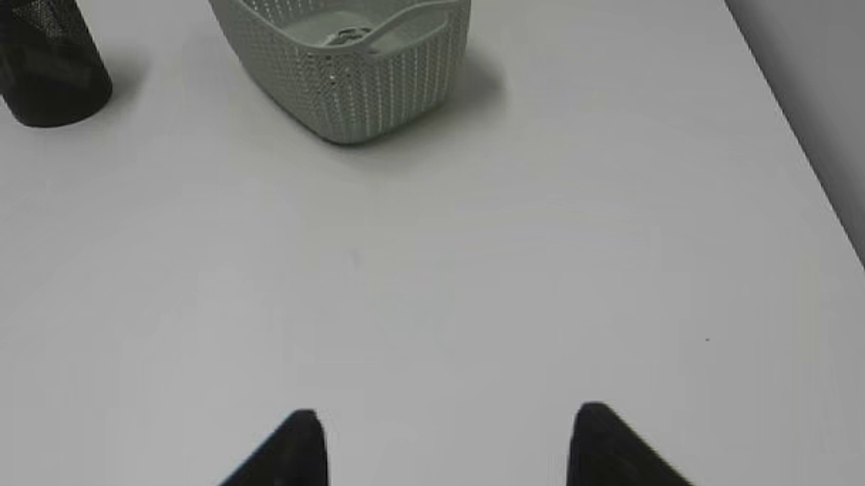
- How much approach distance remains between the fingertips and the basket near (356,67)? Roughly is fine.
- 0.39m.
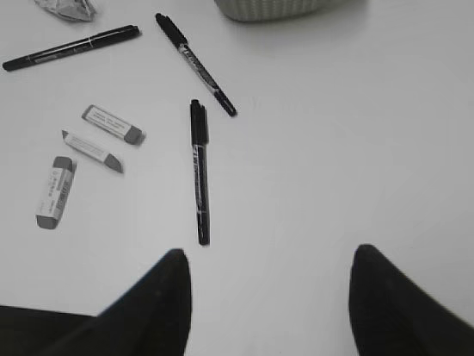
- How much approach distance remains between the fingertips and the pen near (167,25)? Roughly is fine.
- 0.37m.
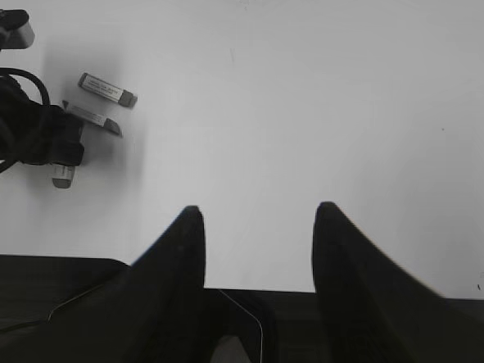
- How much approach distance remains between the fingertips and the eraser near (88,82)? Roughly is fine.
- 0.32m.
